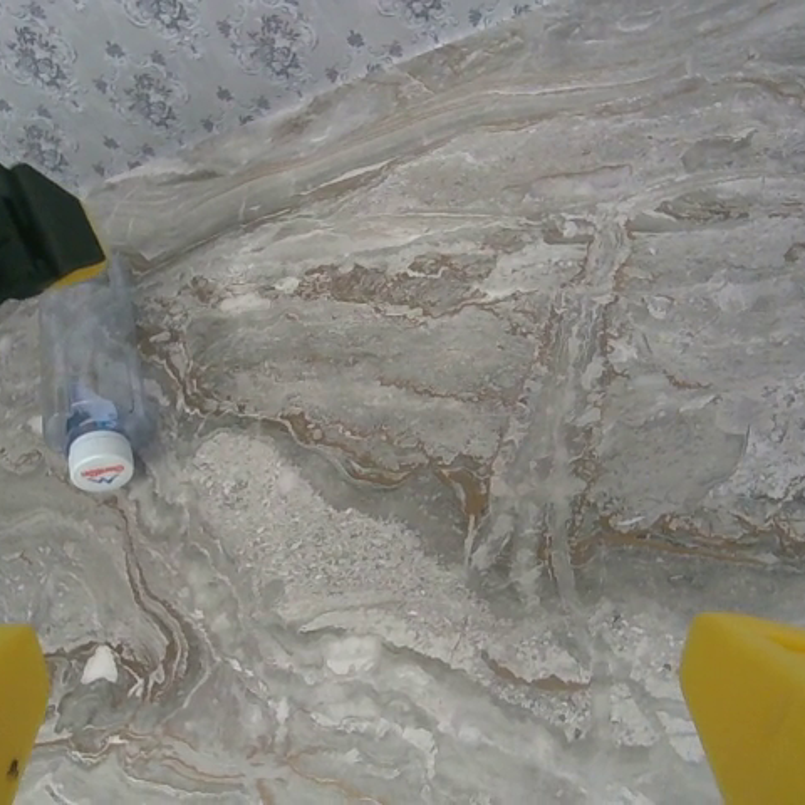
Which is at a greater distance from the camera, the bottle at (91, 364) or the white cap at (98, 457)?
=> The bottle
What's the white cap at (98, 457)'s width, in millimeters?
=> 31 mm
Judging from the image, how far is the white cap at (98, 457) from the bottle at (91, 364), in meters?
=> 0.085 m
